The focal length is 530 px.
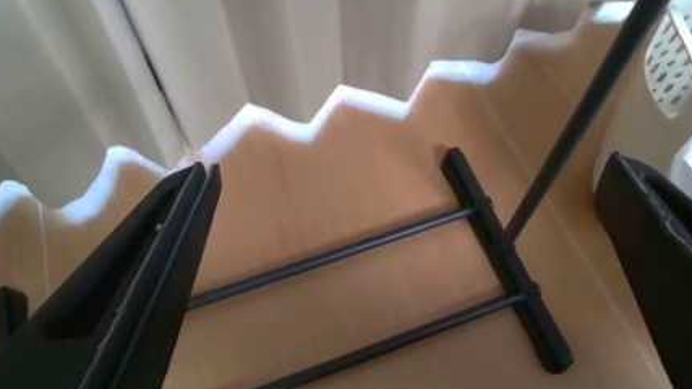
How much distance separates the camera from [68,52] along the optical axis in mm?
738

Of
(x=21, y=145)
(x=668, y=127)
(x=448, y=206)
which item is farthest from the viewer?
(x=448, y=206)

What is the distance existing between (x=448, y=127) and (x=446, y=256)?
10.84 inches

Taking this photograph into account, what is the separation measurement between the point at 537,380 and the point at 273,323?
41.0 centimetres

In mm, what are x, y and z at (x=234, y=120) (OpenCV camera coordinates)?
(-207, -138, 999)

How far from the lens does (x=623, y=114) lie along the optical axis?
770 millimetres

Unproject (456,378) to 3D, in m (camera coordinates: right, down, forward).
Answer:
(0.165, 0.275, 0.781)

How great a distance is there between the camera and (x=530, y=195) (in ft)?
2.31

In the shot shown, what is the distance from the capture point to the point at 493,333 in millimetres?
815

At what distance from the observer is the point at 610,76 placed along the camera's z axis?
493mm

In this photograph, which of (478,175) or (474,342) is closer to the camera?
(474,342)

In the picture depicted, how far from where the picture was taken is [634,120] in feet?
2.40

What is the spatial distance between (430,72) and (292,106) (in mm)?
320

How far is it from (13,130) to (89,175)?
0.573 ft

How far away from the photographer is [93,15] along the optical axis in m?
0.64

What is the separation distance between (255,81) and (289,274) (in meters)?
0.33

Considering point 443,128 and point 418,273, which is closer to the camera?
point 418,273

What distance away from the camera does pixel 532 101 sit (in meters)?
1.05

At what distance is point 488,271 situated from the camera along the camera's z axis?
0.87 metres

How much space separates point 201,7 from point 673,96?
665mm

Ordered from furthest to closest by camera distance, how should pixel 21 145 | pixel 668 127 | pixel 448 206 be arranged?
pixel 448 206 → pixel 21 145 → pixel 668 127

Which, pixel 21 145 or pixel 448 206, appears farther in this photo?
pixel 448 206

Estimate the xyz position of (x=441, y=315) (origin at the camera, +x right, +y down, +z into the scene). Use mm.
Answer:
(152, 191, 831)
